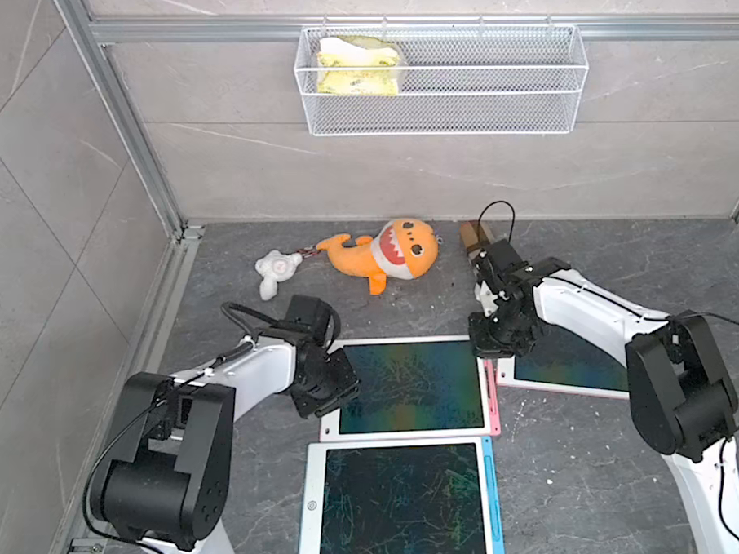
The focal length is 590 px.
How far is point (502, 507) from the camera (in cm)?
86.1
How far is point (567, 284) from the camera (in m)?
0.738
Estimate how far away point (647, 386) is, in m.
0.591
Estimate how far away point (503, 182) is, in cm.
120.0
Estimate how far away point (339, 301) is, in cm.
109.9
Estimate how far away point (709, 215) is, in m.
1.259
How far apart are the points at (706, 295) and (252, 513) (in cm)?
87.0
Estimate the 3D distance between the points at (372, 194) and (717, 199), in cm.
71.7
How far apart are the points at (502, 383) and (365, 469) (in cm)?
26.4
